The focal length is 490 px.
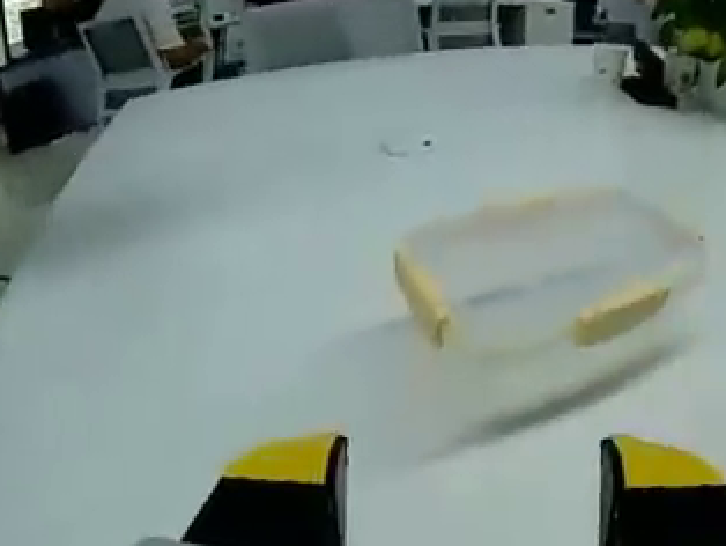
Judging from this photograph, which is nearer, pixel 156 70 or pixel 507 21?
pixel 156 70

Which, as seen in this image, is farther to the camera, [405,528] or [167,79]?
[167,79]

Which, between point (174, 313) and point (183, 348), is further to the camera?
point (174, 313)

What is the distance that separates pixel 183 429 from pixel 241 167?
383 millimetres

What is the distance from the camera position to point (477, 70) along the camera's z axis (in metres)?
0.910

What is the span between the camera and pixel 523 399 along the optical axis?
10.36 inches

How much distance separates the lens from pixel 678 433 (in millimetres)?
220

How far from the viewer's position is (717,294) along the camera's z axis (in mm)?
301

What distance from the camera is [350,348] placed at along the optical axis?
317mm

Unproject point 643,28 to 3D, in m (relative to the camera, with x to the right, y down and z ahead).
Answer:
(0.890, -0.794, 1.252)

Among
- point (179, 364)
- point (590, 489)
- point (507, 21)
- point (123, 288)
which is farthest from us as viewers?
point (507, 21)

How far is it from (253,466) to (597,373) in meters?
0.236

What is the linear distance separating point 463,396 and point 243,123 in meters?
0.602

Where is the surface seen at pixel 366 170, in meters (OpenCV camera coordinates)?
(0.002, -0.114, 0.541)

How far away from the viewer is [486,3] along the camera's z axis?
2.845 m

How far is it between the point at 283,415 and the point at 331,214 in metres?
0.235

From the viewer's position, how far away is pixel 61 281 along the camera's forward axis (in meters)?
0.413

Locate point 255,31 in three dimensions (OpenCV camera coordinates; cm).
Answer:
(-27.8, -54.9, 103.4)

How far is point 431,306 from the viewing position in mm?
244

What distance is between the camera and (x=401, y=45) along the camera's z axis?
113.6cm

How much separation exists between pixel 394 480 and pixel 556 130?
533 mm

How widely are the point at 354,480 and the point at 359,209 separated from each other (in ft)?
0.935

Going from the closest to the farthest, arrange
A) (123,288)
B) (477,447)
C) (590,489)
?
(590,489) → (477,447) → (123,288)
